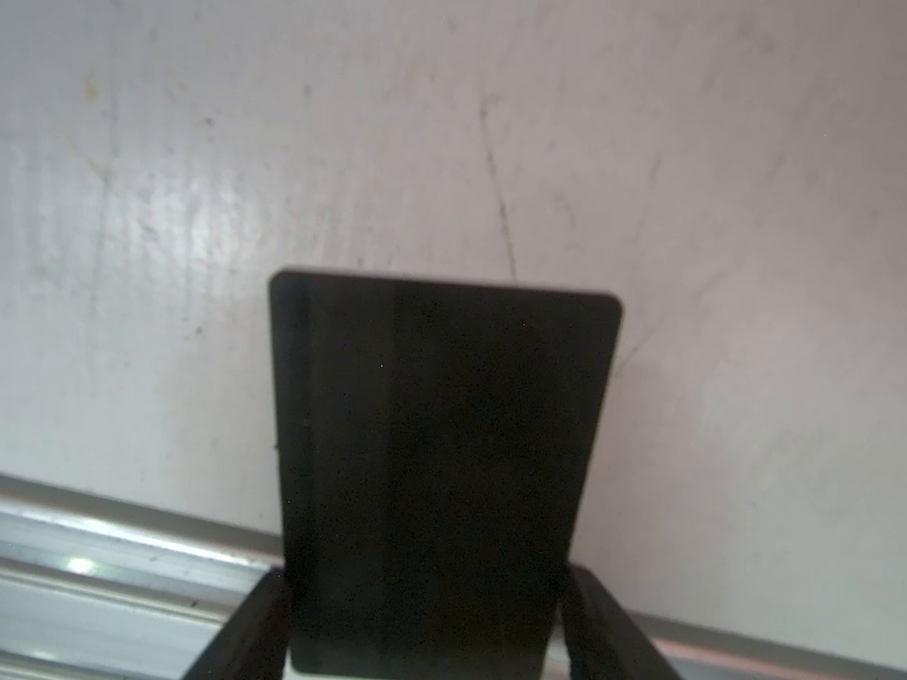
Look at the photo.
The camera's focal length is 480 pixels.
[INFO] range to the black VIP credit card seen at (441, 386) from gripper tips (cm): 4.5
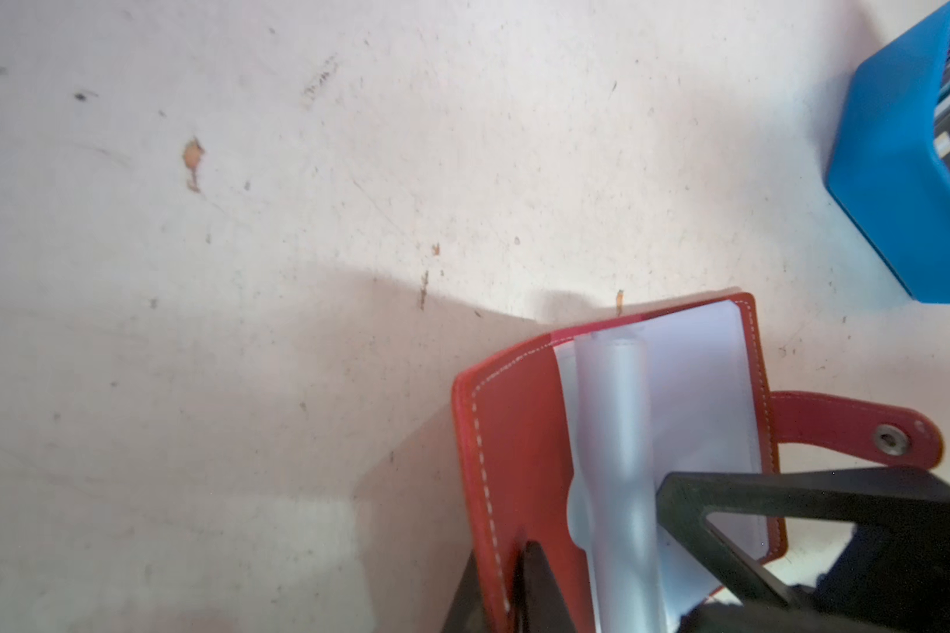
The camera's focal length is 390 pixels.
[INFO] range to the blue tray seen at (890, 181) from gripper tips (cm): 22.2
